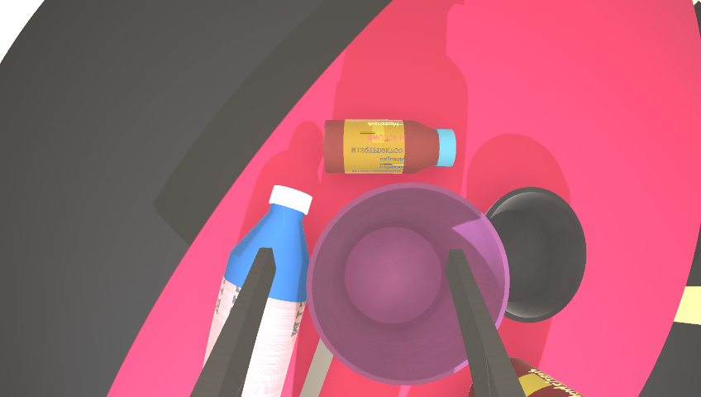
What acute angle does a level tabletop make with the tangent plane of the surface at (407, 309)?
approximately 0 deg
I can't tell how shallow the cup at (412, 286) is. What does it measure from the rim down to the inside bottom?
approximately 10.4 cm
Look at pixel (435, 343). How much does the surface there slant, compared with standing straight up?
approximately 3 deg
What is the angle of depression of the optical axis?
approximately 78 deg
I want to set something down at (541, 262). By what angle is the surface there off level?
approximately 0 deg
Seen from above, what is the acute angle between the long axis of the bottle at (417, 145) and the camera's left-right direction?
approximately 1 deg
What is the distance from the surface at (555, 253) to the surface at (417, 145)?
approximately 15.9 cm
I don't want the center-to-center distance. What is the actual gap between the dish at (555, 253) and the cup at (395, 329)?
approximately 0.9 cm
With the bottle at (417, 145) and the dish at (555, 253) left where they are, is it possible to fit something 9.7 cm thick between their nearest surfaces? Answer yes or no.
no
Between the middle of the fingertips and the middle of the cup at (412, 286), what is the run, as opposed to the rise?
approximately 2.7 cm
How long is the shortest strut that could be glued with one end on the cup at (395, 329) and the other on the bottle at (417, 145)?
approximately 3.4 cm
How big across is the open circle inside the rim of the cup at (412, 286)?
approximately 9.4 cm
